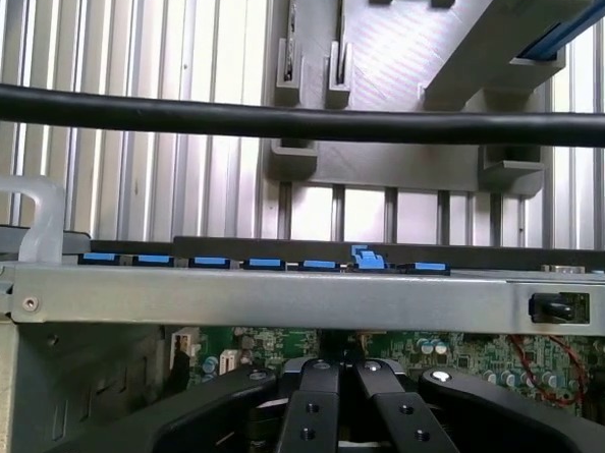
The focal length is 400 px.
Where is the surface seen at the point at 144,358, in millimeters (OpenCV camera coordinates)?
(-93, 78, 235)

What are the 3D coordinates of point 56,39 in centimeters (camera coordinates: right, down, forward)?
(-19.0, -14.5, 31.0)

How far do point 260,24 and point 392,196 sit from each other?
0.168 m

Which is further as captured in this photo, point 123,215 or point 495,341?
point 123,215

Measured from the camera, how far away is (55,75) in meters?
0.307

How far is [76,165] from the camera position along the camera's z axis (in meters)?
0.301

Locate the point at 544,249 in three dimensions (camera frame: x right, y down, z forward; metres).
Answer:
(0.171, 0.017, 0.279)

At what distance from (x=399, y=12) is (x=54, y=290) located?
300 millimetres

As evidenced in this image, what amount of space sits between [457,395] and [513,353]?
209 millimetres

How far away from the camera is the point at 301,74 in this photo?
29.9 centimetres

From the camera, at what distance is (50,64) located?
12.13 inches

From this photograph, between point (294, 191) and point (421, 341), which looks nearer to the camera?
point (421, 341)

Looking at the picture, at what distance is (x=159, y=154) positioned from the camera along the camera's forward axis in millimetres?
303

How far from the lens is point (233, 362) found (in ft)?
0.848

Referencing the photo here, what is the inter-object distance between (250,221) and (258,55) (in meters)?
0.128

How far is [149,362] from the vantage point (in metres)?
0.242

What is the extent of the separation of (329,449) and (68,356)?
127 mm

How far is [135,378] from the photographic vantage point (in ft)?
0.728

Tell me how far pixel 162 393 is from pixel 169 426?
14.2cm

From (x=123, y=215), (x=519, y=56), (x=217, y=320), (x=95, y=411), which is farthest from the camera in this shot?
(x=123, y=215)

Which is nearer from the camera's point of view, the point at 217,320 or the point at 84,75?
the point at 217,320

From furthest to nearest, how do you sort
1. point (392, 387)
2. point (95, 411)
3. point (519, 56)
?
point (519, 56) > point (95, 411) > point (392, 387)

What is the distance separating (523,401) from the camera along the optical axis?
0.091m
